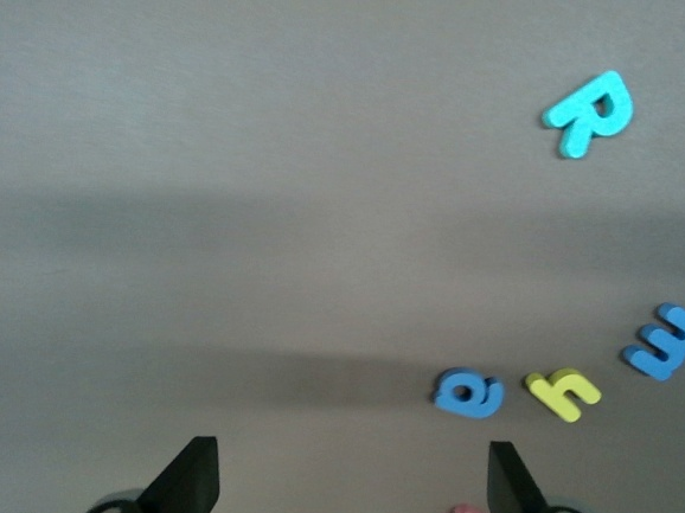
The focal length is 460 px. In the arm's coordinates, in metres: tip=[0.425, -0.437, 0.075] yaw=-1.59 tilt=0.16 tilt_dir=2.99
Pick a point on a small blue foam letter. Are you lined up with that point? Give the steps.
Small blue foam letter: pixel (575, 115)
Where the gripper would land: (366, 367)
Gap right in the image: about 0.097 m
Gap up in the image: about 0.123 m
Image right, in the arm's axes = (cos(yaw), sin(yaw)) = (cos(-1.59), sin(-1.59)) = (-0.019, -1.000)
Image up, in the arm's axes = (-sin(yaw), cos(yaw)) = (1.000, -0.019)
Move = gap right * image right + gap up * image up = 0.097 * (-0.019, -1.000) + 0.123 * (1.000, -0.019) = (0.121, -0.099) m
Target = tip + move = (0.425, -0.437) + (0.121, -0.099) = (0.546, -0.536) m
Distance to move = sqrt(0.121^2 + (-0.099)^2) = 0.156 m
Lined up (within 0.02 m)? 0.156 >= 0.02, so no
